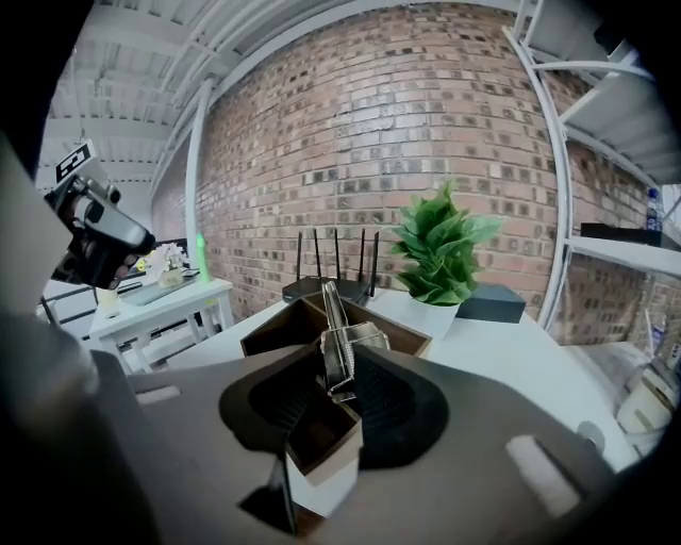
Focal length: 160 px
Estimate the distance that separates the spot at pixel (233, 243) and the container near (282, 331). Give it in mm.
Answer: distance from the spot at pixel (233, 243) to the container near (282, 331) is roughly 1030 mm
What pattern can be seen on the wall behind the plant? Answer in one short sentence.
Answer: The wall has a brick pattern with reddish, pale and darker bricks.
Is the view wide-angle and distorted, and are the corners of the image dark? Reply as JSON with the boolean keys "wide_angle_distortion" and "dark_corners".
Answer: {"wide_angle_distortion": true, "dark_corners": true}
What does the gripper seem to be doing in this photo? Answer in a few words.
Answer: Handling a small item over a box
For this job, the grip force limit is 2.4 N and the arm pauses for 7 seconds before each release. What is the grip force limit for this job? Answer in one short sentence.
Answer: The grip force limit is 2.4 N.
